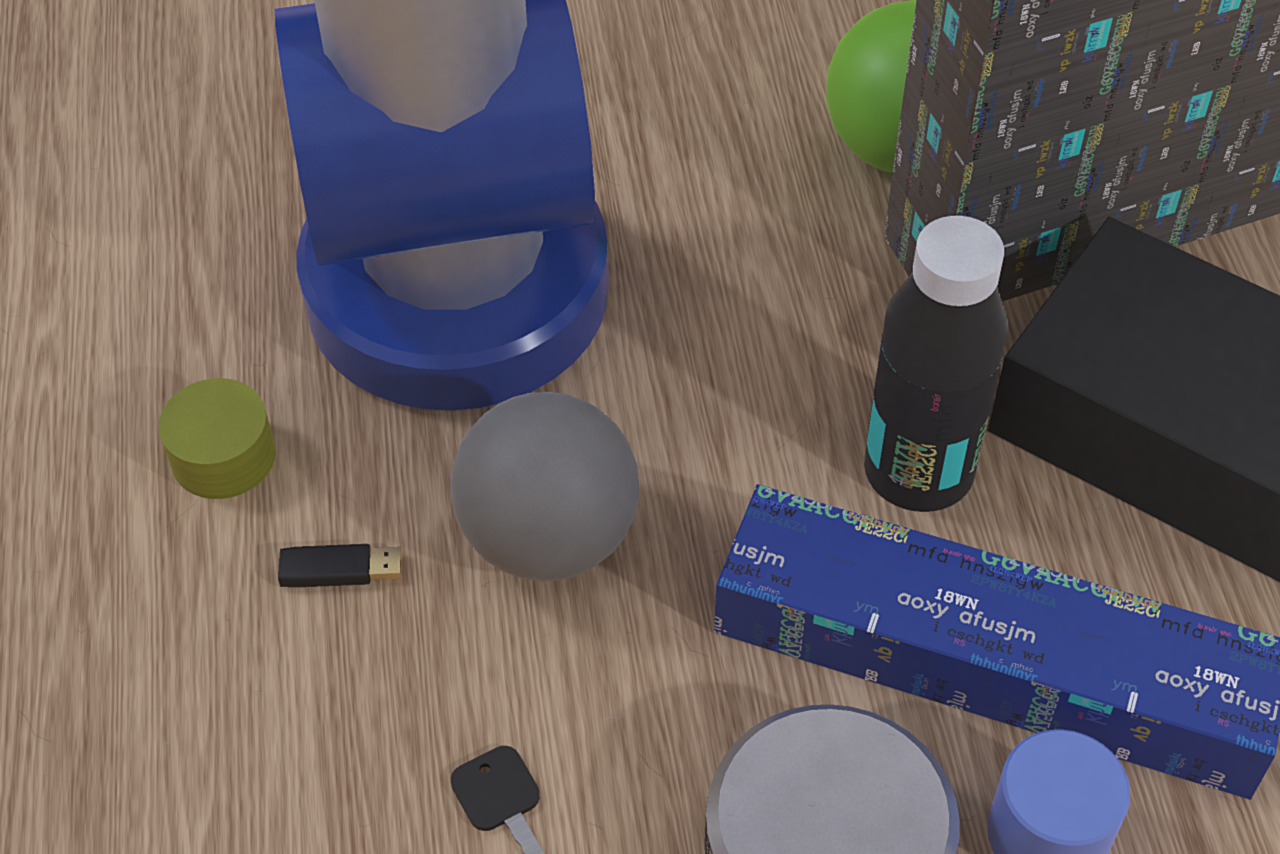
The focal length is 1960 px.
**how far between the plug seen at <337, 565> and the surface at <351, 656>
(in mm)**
37 mm.

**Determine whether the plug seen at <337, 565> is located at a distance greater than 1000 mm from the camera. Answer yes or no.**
No.

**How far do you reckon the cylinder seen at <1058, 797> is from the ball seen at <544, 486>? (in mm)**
206 mm.

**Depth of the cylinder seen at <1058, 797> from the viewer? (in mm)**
651 mm.

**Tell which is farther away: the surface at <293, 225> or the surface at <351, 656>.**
The surface at <293, 225>.

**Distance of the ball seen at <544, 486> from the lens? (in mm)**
697 mm.

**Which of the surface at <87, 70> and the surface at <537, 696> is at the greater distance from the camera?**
The surface at <87, 70>.

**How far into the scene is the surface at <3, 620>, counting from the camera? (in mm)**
741 mm.

